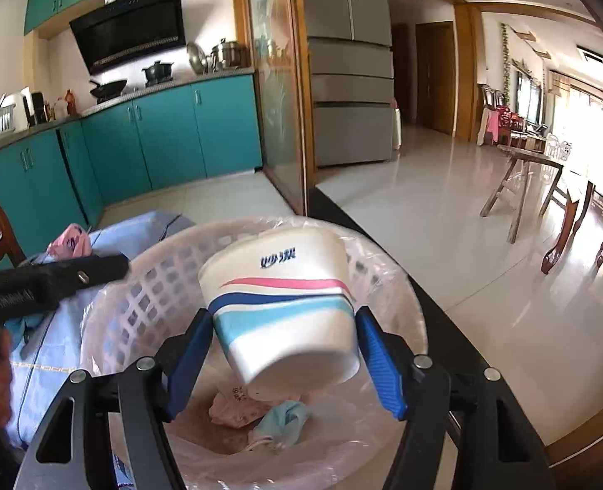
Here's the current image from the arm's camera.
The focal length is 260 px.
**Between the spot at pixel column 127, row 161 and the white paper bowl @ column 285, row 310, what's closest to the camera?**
That would be the white paper bowl @ column 285, row 310.

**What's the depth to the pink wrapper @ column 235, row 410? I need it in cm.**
Around 23.6 cm.

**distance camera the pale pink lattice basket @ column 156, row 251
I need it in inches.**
Approximately 9.7 in.

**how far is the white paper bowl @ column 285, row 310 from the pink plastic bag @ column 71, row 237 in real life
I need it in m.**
Straight line: 0.410 m.

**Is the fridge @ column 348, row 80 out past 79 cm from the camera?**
Yes

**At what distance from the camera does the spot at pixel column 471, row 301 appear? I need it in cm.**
Approximately 76.6 cm.

